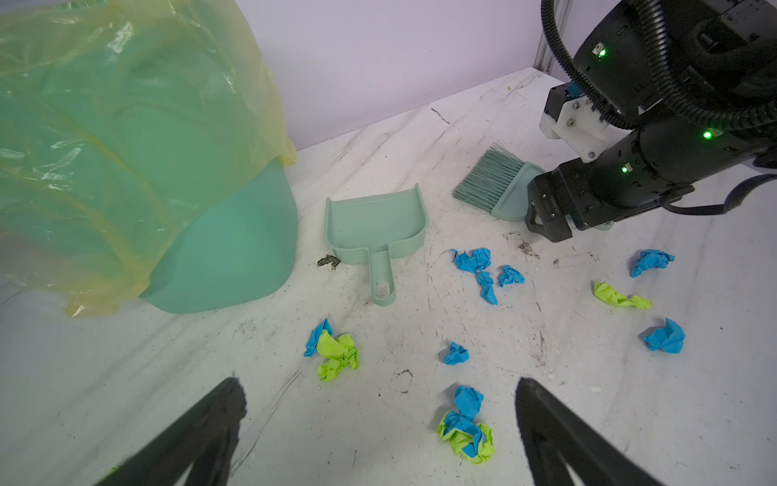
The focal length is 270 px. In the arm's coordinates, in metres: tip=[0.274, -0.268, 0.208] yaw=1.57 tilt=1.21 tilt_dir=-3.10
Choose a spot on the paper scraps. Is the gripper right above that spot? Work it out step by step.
Paper scraps: pixel (473, 260)
Spot straight below the gripper: (405, 463)
Gap right in the image ≈ 0.096 m
Gap up in the image ≈ 0.180 m
Image right, in the arm's axes = (cos(yaw), sin(yaw)) = (cos(1.57), sin(1.57)) = (0.001, 1.000)
Image up, in the arm's axes = (-sin(yaw), cos(yaw)) = (-1.000, 0.001)
Move = gap right × image right + gap up × image up = 0.096 × (0.001, 1.000) + 0.180 × (-1.000, 0.001) = (-0.180, 0.096) m
New position = tip + move = (0.274, -0.268) + (-0.180, 0.096) = (0.094, -0.172) m
Length of the move = √((-0.180)² + 0.096²) = 0.204 m
Lined up (within 0.02 m)? 0.204 ≥ 0.02, so no
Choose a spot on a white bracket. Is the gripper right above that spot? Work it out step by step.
White bracket: pixel (576, 122)
Spot straight below the gripper: (405, 463)
Gap right in the image ≈ 0.205 m
Gap up in the image ≈ 0.253 m
Image right, in the arm's axes = (cos(yaw), sin(yaw)) = (cos(1.57), sin(1.57)) = (0.001, 1.000)
Image up, in the arm's axes = (-sin(yaw), cos(yaw)) = (-1.000, 0.001)
Move = gap right × image right + gap up × image up = 0.205 × (0.001, 1.000) + 0.253 × (-1.000, 0.001) = (-0.253, 0.205) m
New position = tip + move = (0.274, -0.268) + (-0.253, 0.205) = (0.021, -0.063) m
Length of the move = √((-0.253)² + 0.205²) = 0.326 m
Lined up (within 0.02 m)? 0.326 ≥ 0.02, so no
